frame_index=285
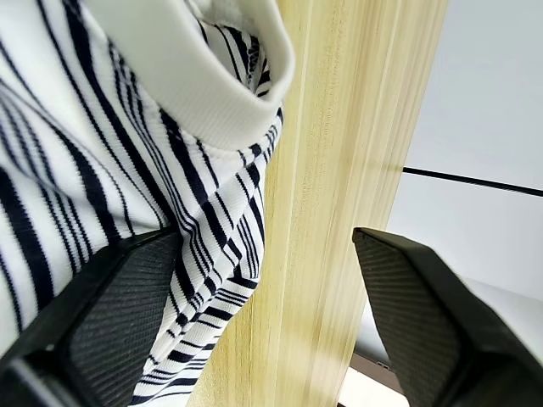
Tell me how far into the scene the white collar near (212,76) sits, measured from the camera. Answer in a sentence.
The white collar near (212,76) has a depth from the camera of 7.6 cm.
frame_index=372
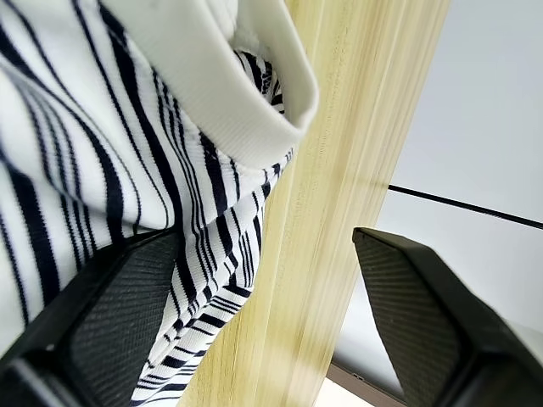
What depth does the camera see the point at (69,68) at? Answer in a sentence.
The point at (69,68) has a depth from the camera of 5.4 cm.
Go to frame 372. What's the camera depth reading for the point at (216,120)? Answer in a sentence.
Seen from the camera, the point at (216,120) lies at a depth of 8.7 cm.
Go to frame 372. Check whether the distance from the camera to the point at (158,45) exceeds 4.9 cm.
Yes
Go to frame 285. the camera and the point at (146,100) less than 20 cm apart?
Yes
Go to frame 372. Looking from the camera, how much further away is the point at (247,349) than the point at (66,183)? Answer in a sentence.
How much farther the point at (247,349) is than the point at (66,183) from the camera: 14.1 cm.
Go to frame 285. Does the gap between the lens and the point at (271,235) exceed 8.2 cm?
Yes
